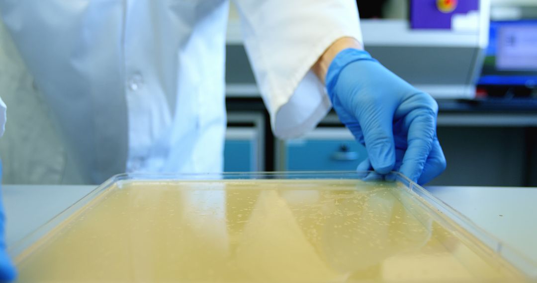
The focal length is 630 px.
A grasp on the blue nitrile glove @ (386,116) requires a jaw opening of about 4 inches.
